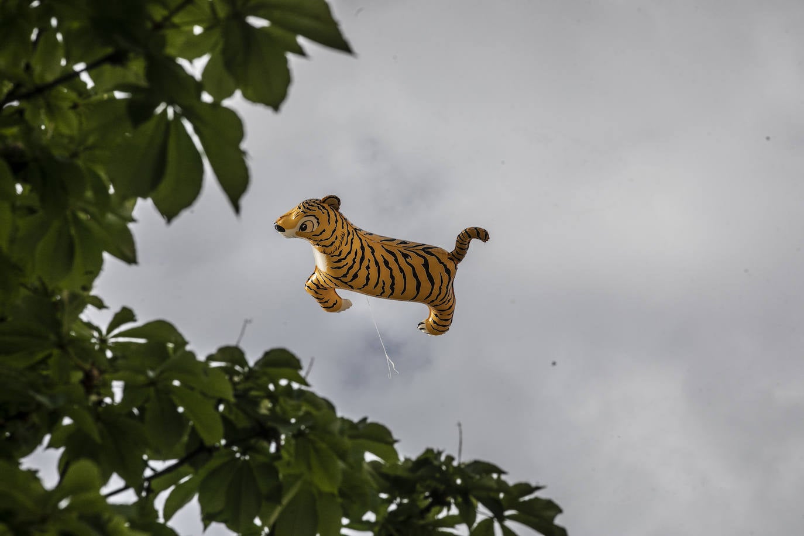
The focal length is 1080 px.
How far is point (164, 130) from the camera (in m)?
1.60
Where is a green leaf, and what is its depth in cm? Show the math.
Pixel: (222, 147)
Endpoints: (206, 103), (239, 213)
Span in the image = sqrt((239 - 206)^2 + (213 - 103)^2) = 115 px
Real span: about 16.7 cm
Depth = focal length * real span / span in the image = 1080 * 16.7 / 115 = 156.8 cm
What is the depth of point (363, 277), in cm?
344.9
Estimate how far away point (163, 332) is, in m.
1.85
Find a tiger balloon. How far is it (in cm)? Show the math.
Pixel: (374, 263)
Endpoints: (273, 226), (453, 292)
Span in the image = sqrt((453 - 273)^2 + (292 - 226)^2) = 192 px
Real span: about 62.7 cm
Depth = focal length * real span / span in the image = 1080 * 62.7 / 192 = 352.7 cm
